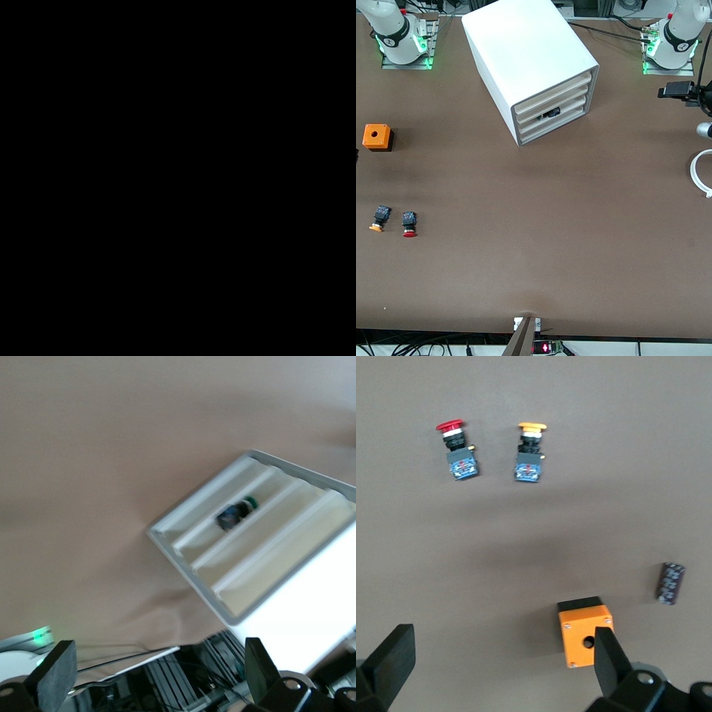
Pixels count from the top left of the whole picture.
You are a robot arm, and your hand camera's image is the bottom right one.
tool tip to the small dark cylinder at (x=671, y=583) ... 391 mm
